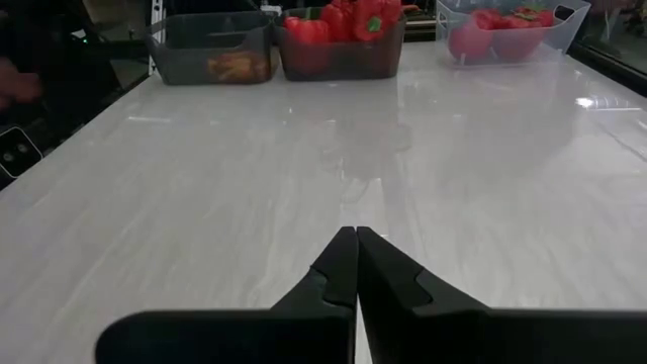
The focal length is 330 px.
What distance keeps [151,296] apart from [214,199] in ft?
0.33

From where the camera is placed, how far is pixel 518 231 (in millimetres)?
249

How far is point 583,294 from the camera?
0.20 meters

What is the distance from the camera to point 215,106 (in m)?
0.46

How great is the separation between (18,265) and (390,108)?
39.9 cm

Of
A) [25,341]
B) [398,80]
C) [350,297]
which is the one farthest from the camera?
[398,80]

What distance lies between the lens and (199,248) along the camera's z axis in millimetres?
251

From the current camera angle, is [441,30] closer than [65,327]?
No

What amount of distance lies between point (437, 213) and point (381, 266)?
0.21 m

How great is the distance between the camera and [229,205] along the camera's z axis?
0.946ft

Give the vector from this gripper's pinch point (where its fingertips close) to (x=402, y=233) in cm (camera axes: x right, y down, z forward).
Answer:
(5.0, 2.0, 14.5)

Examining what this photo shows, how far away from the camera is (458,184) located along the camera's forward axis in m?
0.30

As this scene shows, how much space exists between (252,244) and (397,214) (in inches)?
4.70

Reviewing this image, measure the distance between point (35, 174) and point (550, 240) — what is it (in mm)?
483

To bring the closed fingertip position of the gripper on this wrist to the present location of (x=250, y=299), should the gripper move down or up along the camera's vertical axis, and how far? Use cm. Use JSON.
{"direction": "down", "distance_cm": 5.8}

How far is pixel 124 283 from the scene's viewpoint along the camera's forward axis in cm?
22.8

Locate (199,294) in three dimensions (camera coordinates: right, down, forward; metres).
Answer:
(-0.084, 0.075, 0.219)

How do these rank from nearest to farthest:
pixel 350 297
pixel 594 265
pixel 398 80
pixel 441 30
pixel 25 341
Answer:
pixel 350 297 < pixel 25 341 < pixel 594 265 < pixel 398 80 < pixel 441 30

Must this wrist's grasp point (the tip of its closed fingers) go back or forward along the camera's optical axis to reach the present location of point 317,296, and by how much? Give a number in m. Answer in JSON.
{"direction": "back", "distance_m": 0.047}

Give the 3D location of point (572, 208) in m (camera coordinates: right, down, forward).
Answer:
(0.202, 0.021, 0.264)

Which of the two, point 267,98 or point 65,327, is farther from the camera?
point 267,98

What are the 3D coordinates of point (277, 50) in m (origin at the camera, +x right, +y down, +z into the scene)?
(-0.079, -0.225, 0.551)

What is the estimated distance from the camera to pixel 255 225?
26.8 cm

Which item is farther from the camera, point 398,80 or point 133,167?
point 398,80

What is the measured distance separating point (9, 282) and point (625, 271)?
426 millimetres

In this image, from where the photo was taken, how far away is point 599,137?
34.8 cm

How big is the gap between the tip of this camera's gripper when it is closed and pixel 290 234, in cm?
15.5
